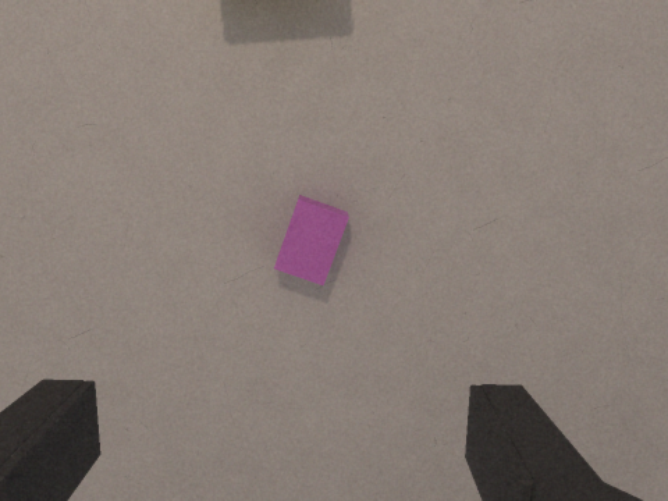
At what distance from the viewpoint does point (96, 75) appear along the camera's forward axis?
289 millimetres

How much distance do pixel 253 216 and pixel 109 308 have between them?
96 mm

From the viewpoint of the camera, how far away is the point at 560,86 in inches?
11.55

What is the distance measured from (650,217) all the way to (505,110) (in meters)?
0.102

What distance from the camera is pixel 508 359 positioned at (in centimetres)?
32.8

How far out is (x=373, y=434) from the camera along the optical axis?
1.108ft

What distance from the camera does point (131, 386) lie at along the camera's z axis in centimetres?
32.8

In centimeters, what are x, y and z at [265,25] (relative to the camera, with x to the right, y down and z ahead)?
(-3.4, -11.2, 28.5)

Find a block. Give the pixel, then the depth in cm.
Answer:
(312,240), 29.3 cm

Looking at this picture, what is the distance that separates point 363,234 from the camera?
31.0cm

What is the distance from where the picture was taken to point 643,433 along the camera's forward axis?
1.116ft

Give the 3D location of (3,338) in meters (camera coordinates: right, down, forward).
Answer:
(-0.183, 0.049, 0.321)

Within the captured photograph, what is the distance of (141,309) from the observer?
0.318 metres

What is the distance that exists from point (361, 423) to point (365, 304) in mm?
74

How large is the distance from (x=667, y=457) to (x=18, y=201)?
402 mm
